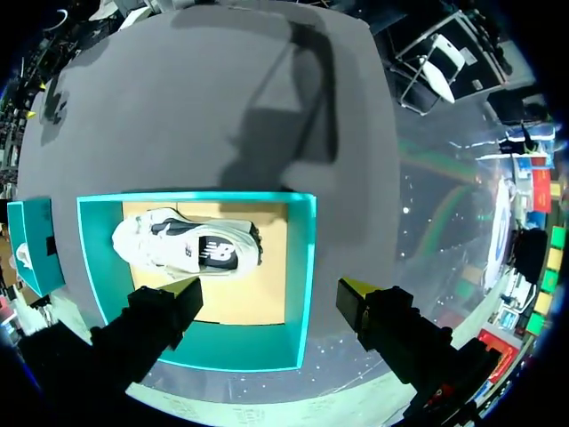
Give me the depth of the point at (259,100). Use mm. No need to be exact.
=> 331
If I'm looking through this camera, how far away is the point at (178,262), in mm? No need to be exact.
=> 251
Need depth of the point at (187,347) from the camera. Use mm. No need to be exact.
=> 266
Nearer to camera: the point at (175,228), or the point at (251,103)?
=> point at (175,228)
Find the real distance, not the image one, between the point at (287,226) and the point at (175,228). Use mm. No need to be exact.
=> 199
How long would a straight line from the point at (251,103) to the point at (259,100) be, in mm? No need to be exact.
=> 17
